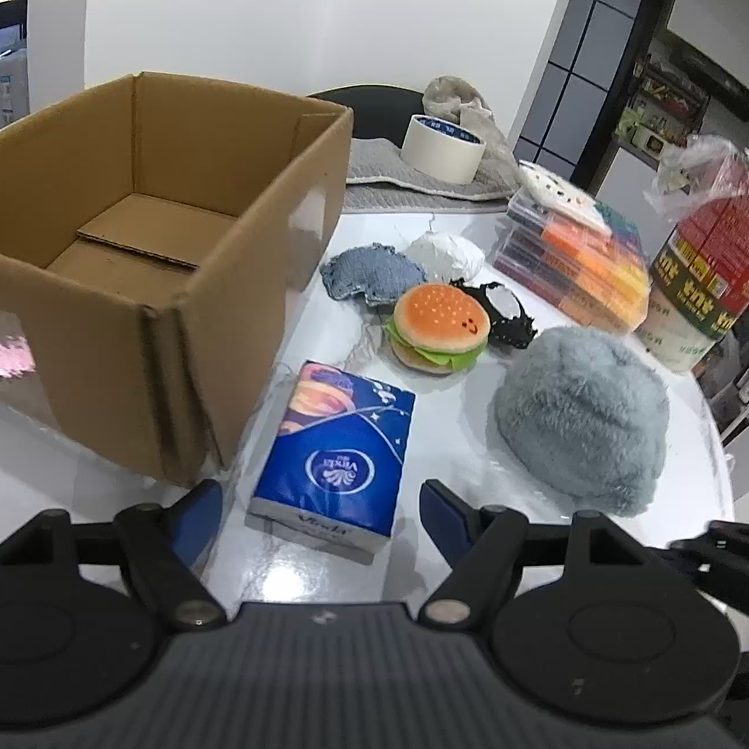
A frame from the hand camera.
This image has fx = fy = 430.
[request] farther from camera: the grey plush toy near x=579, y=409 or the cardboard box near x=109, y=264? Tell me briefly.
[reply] The cardboard box is more distant.
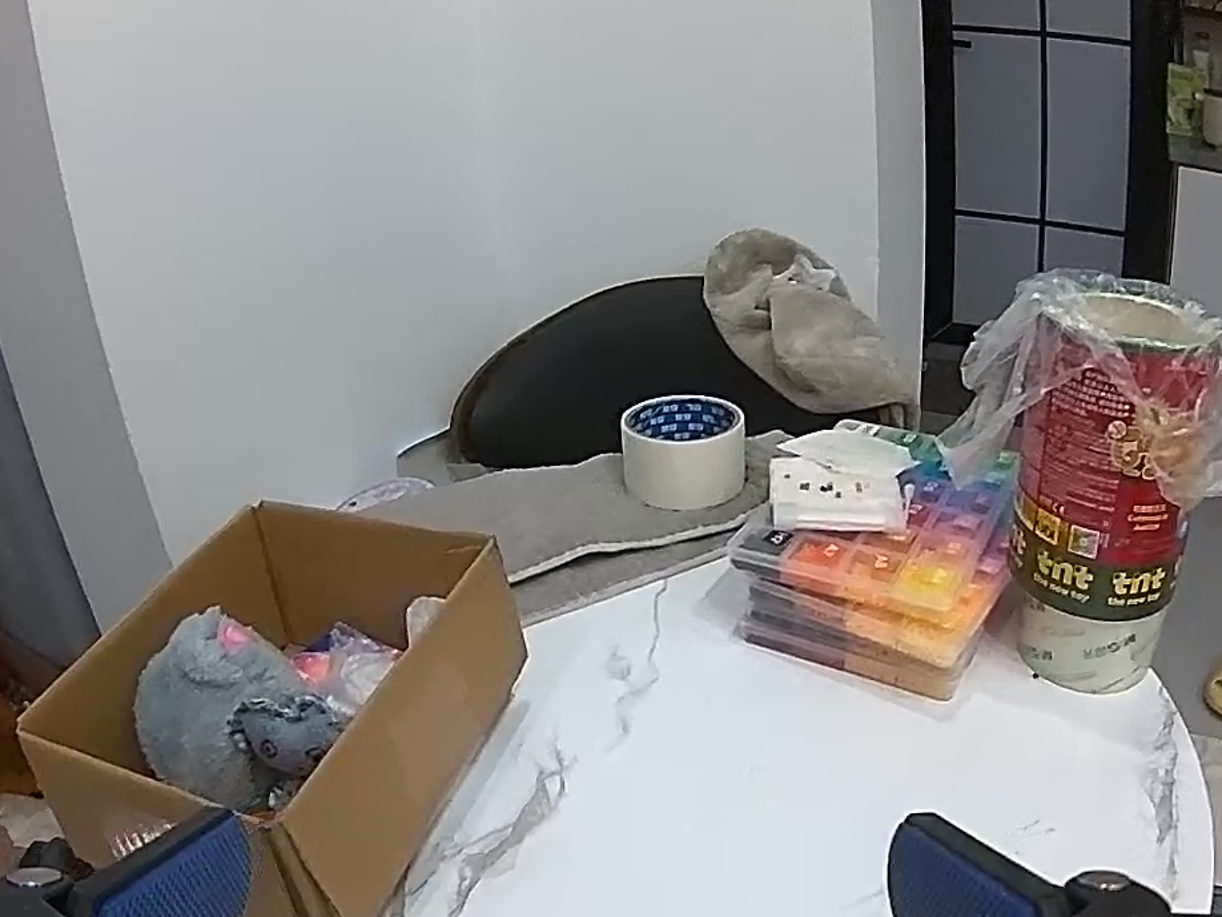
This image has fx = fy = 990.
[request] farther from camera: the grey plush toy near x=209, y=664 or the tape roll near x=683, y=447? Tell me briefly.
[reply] The tape roll is more distant.
